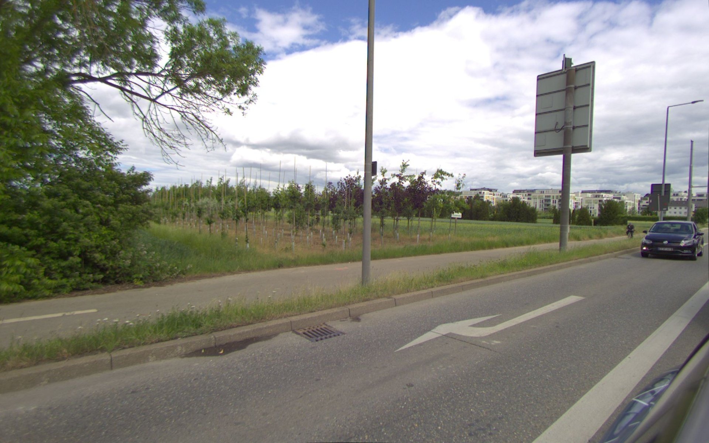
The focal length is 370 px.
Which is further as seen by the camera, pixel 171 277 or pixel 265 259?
pixel 265 259

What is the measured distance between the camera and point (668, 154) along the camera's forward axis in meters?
28.9

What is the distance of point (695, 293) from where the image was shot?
7.33m

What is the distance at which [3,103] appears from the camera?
25.3 feet

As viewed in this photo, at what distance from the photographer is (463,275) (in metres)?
7.91

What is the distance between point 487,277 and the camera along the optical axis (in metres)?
8.11

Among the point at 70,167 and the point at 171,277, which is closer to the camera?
the point at 70,167

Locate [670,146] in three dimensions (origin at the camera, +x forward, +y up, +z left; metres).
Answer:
(28.84, 5.39, -25.22)

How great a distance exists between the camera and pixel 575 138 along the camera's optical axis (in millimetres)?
15016

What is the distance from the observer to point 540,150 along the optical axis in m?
16.3

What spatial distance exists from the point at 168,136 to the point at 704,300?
46.4ft

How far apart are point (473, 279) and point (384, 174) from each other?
24655 millimetres

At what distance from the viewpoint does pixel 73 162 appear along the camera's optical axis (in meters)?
9.45

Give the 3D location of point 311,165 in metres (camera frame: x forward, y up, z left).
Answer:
(21.54, 2.92, 2.27)

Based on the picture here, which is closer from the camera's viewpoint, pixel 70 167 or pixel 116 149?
pixel 70 167

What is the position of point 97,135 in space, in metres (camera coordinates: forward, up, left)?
(10.65, 2.29, 7.33)

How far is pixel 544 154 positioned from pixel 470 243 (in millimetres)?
7100

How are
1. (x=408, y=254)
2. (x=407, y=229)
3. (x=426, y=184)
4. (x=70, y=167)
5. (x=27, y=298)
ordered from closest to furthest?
(x=27, y=298)
(x=70, y=167)
(x=408, y=254)
(x=426, y=184)
(x=407, y=229)

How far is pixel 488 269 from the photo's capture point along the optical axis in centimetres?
871

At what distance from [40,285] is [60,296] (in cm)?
42

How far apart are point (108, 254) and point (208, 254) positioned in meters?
4.99

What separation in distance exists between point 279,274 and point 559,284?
758 cm

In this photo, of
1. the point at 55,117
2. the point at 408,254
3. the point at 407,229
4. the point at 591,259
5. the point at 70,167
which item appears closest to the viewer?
the point at 70,167
